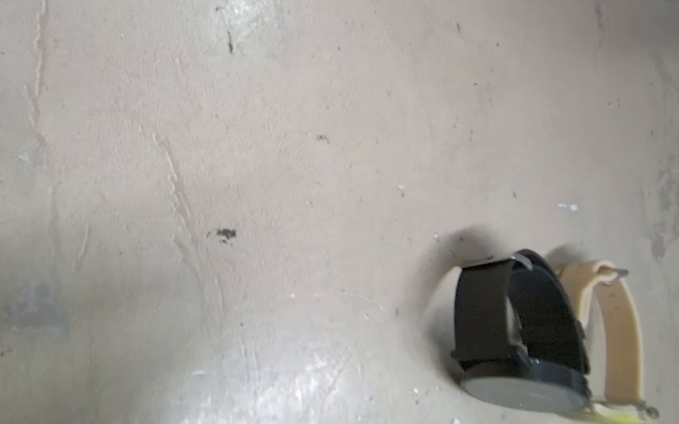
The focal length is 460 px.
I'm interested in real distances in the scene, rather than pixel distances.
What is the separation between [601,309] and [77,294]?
242 mm

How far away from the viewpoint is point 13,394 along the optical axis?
0.349ft

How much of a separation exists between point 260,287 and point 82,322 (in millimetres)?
59

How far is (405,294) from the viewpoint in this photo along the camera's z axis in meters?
0.20

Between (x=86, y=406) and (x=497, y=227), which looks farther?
(x=497, y=227)

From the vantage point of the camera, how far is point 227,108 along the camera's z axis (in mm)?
156

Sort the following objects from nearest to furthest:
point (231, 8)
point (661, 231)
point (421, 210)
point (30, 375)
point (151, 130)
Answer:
point (30, 375), point (151, 130), point (231, 8), point (421, 210), point (661, 231)

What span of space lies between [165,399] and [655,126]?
321 millimetres

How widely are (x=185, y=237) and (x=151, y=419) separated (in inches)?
2.07

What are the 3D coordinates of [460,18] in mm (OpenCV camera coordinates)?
(53, -87, 238)

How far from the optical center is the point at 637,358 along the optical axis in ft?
0.81

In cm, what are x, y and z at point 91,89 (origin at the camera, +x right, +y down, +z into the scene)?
(-7.7, -3.6, 12.8)

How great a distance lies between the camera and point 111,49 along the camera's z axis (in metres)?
0.13

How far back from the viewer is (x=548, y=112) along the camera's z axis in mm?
269

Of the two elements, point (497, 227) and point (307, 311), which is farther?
point (497, 227)

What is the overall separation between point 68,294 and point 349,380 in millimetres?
103

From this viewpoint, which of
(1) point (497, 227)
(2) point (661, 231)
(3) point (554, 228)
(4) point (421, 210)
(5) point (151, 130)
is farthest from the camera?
(2) point (661, 231)

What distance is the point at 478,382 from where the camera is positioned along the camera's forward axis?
18.9 cm

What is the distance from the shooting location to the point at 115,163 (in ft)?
0.43

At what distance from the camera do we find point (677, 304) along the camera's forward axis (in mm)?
314

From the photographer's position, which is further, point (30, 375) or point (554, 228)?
point (554, 228)

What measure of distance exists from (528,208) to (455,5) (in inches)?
3.82

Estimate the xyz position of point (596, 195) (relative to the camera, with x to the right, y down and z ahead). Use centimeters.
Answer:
(12.7, -0.9, 28.2)
